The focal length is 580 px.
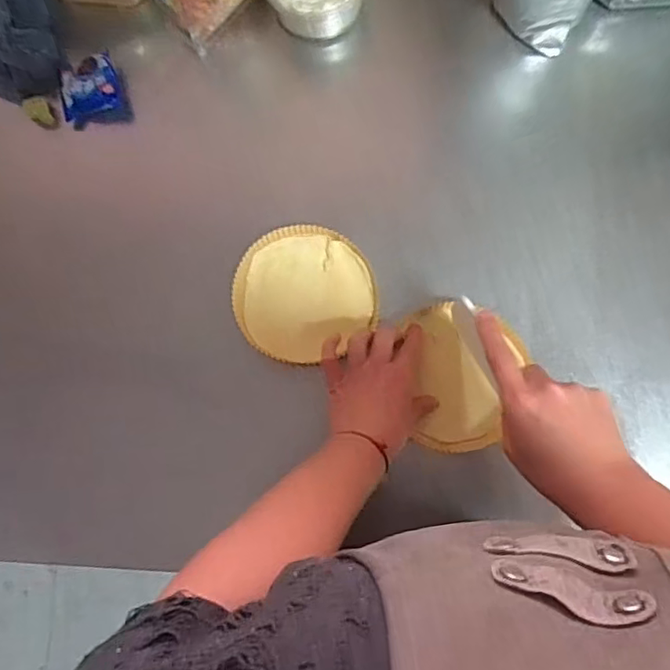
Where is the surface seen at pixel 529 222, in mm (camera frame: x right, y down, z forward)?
(207, -120, 620)

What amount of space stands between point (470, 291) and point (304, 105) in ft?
1.040

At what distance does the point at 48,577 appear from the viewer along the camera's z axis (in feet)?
4.685

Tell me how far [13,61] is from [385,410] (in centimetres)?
54.5

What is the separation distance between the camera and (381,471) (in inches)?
18.91

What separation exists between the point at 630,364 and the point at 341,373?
0.976 ft

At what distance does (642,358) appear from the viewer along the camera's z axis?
1.942 feet

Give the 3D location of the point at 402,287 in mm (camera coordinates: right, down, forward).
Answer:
(72, -50, 615)

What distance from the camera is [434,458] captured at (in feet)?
1.909

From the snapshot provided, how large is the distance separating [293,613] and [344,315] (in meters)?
0.405

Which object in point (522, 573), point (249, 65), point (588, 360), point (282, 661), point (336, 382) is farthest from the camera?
point (249, 65)

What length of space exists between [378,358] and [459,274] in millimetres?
146

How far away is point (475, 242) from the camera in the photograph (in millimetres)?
620

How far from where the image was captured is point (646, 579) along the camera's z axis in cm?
24.8

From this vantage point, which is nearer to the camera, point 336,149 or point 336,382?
point 336,382

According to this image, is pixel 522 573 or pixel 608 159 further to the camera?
pixel 608 159

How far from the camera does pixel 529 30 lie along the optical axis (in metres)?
0.618

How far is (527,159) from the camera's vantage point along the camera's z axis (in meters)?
0.629

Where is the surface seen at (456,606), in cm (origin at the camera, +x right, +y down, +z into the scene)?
(4.6, 10.3, 22.3)

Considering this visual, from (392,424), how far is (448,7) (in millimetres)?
459

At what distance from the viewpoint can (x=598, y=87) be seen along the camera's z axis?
2.100 feet

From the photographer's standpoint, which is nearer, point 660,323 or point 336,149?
point 660,323

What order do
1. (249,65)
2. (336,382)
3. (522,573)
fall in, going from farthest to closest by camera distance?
(249,65), (336,382), (522,573)
